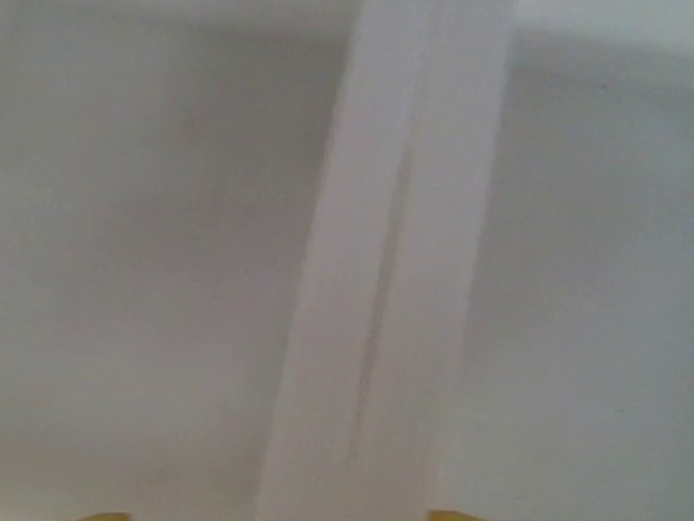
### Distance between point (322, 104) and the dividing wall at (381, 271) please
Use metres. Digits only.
0.096

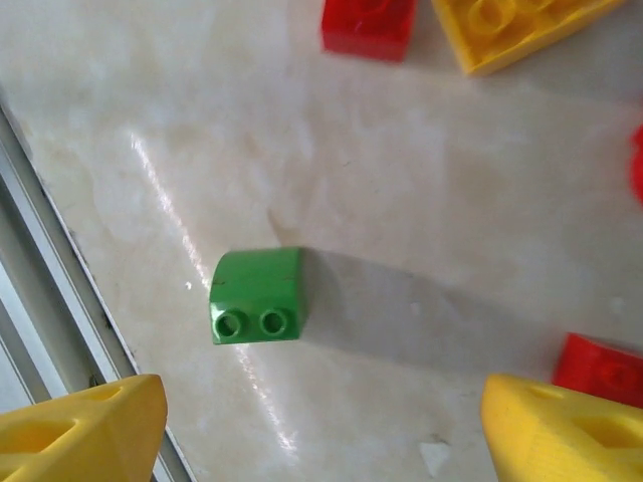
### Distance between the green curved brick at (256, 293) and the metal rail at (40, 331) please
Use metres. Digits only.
0.113

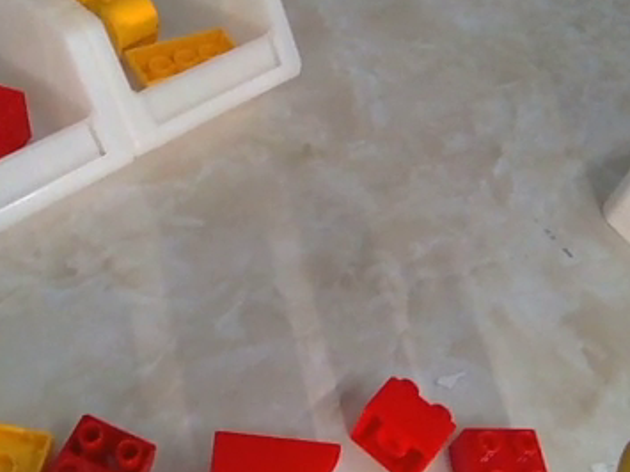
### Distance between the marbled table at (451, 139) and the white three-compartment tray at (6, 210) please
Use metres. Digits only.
0.262

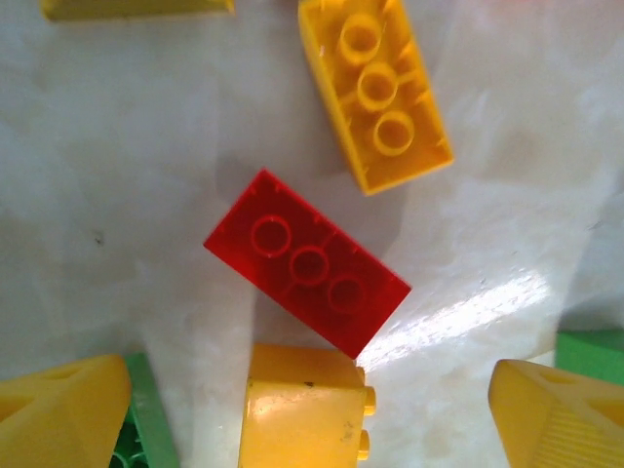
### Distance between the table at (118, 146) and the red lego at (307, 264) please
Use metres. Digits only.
0.082

